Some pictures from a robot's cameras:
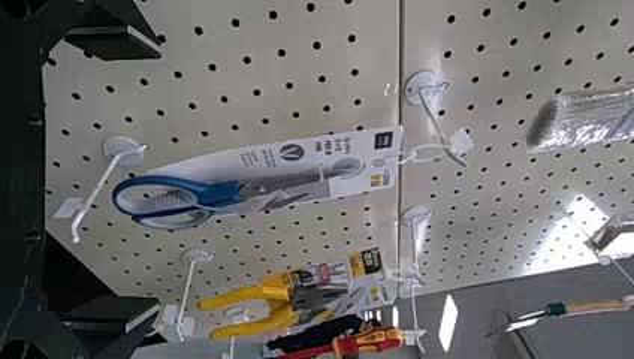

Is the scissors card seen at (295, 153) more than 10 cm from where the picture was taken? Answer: Yes
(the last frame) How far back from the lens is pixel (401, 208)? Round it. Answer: 41 cm
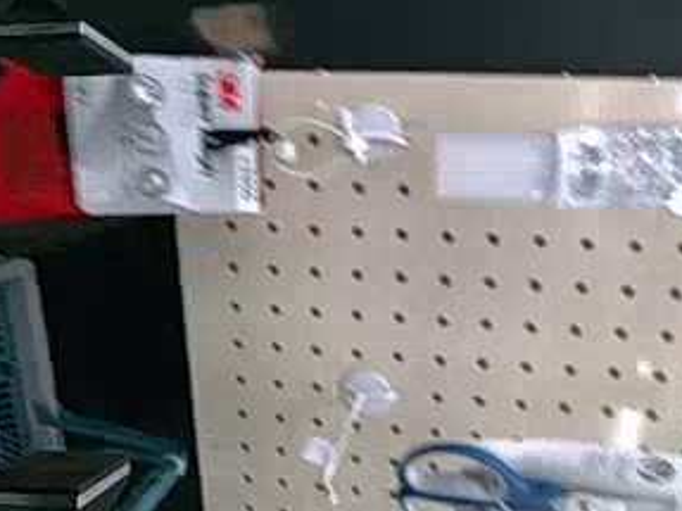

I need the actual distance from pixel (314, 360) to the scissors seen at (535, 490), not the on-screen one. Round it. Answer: 17 cm
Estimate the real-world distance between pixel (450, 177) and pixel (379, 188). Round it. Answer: 5 cm
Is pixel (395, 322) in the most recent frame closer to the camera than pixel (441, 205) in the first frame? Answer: Yes
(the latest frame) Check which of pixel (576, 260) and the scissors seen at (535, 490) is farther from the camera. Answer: Pixel (576, 260)
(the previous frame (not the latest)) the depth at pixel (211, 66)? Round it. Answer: 27 cm
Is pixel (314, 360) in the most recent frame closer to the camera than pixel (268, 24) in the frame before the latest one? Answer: No
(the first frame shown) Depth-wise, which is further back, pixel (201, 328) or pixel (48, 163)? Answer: Pixel (201, 328)
